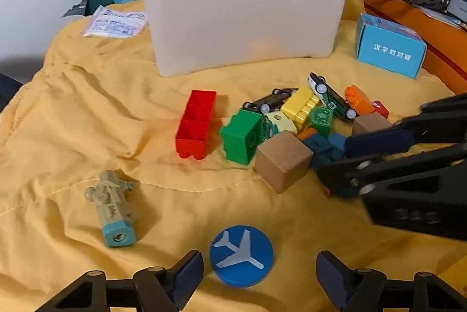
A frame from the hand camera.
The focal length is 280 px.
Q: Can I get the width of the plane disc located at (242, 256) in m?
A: 0.037
